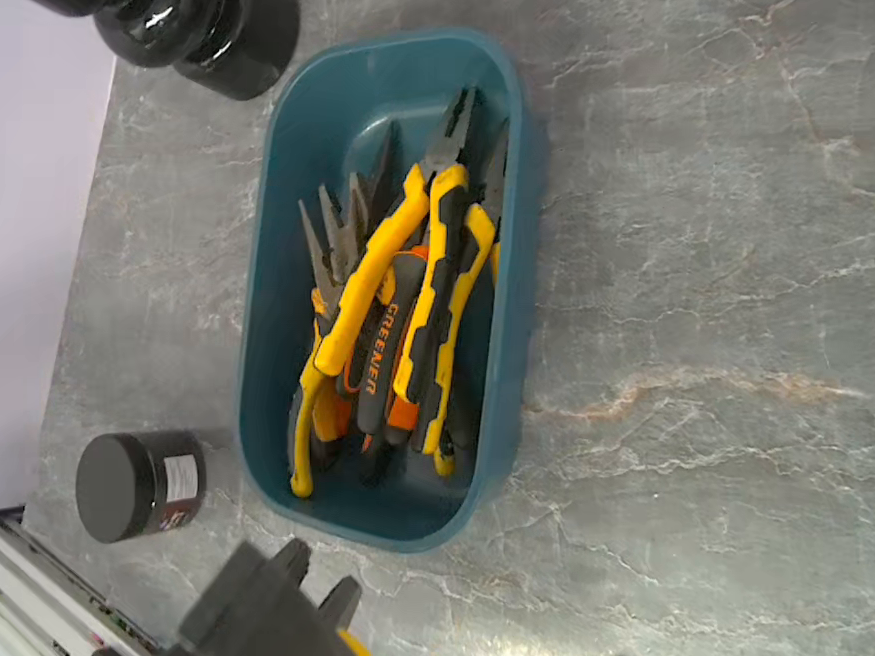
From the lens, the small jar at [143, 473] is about 45.1 cm away.
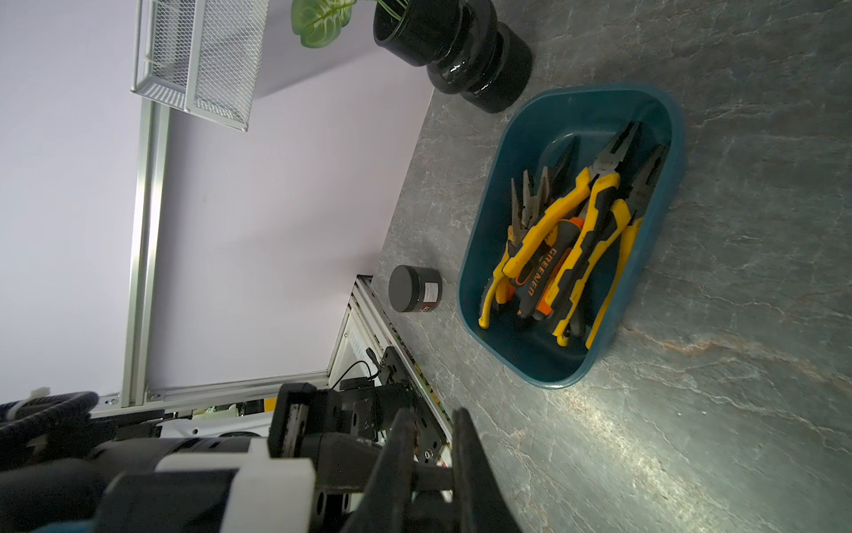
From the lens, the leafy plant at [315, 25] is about 31.5 cm away.
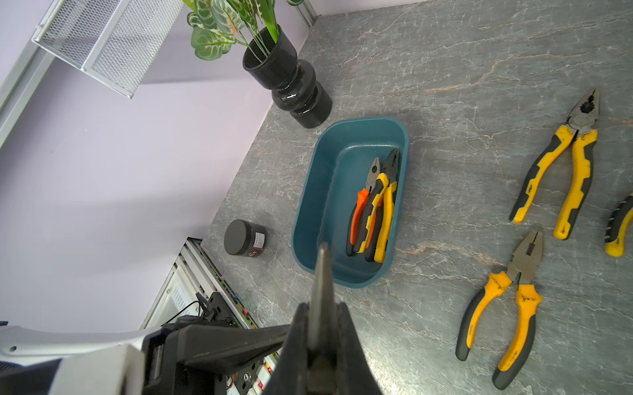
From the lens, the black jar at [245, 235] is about 44.0 cm away.
